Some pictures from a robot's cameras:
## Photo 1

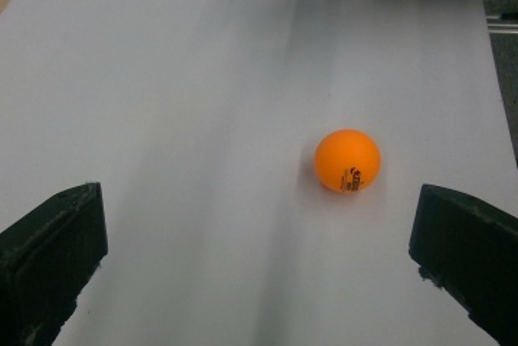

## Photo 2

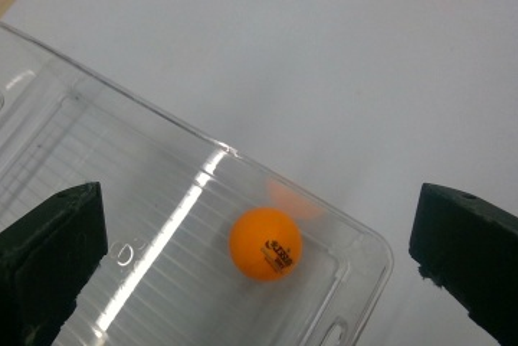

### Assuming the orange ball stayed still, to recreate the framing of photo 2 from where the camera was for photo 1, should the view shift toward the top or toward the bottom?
Toward the top.

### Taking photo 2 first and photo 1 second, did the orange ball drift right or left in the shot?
Right.

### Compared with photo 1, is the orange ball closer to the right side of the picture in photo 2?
No.

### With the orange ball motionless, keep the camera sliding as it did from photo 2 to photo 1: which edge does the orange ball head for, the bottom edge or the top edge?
The top edge.

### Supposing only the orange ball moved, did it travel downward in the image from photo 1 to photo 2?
Yes.

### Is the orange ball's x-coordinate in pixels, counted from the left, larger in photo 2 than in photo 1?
No.

